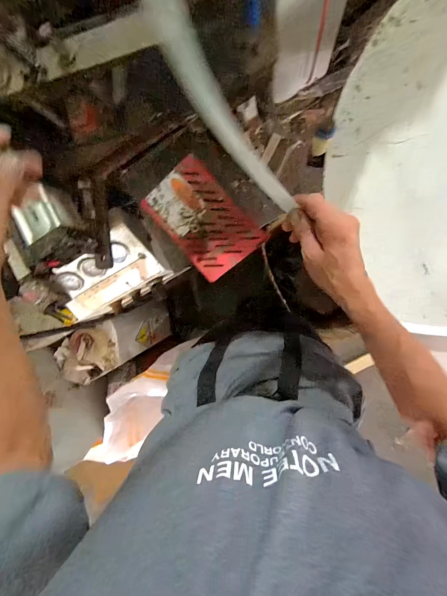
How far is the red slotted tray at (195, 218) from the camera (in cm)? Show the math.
Endpoints: (166, 176), (242, 260)
Physical size ≈ 20.9 cm
Size in pixels = sqrt((242 - 166)^2 + (260 - 176)^2) = 113 px
Focal length ≈ 270 px
Depth = focal length * physical size / size in pixels = 270 * 20.9 / 113 = 49.9 cm
